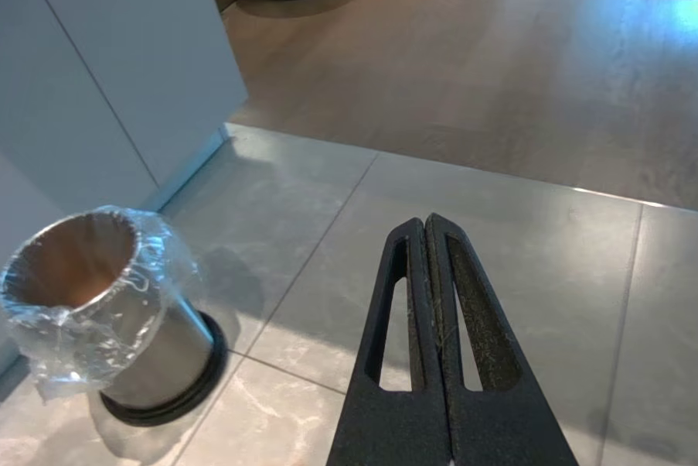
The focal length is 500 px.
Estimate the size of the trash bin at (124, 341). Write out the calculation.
Real size ≈ 34.5 cm
Opposite edges: (64, 219), (164, 422)
Apparent size = √((164 - 64)² + (422 - 219)²) = 226 px
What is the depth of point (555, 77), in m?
1.296
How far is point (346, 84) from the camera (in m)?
1.370
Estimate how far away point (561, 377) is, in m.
0.770
